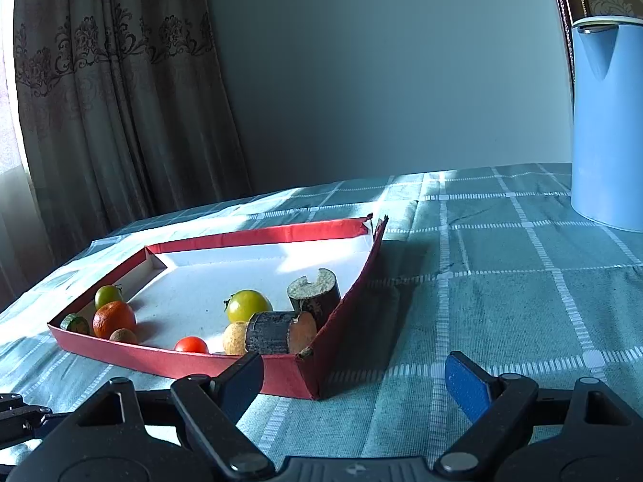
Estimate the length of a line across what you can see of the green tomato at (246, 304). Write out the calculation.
Real span ~ 3.1 cm
Edges: (226, 314), (264, 296)
Span in the image = sqrt((264 - 226)**2 + (314 - 296)**2) = 42 px
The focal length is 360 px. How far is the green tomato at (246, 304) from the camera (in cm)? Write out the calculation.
Distance = focal length * real span / span in the image = 360 * 3.1 / 42 = 26.6 cm
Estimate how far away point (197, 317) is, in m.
0.299
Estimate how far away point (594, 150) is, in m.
0.305
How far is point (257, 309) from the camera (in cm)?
24.8
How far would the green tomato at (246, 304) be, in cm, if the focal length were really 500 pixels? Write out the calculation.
Distance = focal length * real span / span in the image = 500 * 3.1 / 42 = 36.9 cm
